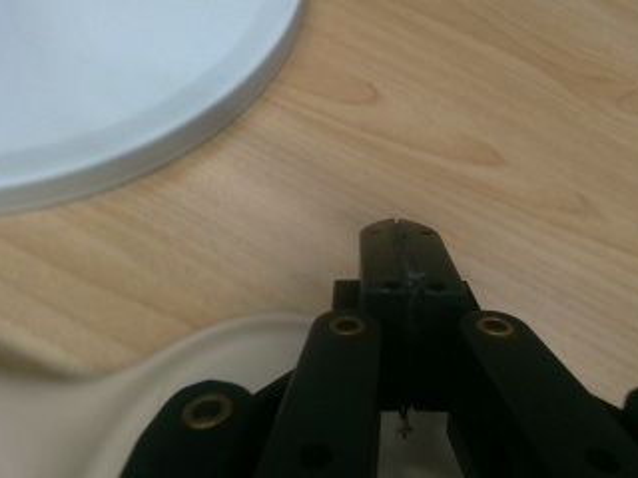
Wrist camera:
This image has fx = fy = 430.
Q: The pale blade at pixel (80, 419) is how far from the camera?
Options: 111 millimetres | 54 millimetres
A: 111 millimetres
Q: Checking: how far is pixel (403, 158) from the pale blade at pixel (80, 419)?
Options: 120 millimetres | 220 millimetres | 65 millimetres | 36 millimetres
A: 120 millimetres
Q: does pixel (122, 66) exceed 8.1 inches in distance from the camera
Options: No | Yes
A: No
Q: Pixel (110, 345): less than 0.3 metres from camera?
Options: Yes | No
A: Yes
